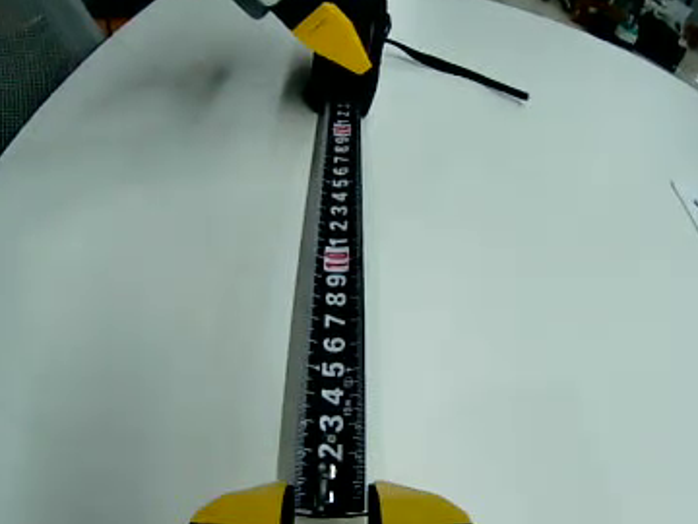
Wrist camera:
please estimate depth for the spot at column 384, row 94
About 29.8cm from the camera.
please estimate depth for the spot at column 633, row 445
About 15.3cm from the camera.
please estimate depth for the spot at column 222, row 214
About 20.6cm from the camera.
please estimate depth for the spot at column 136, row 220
About 19.8cm from the camera.
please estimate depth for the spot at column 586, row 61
About 46.8cm from the camera.
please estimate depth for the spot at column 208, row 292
About 17.8cm from the camera.
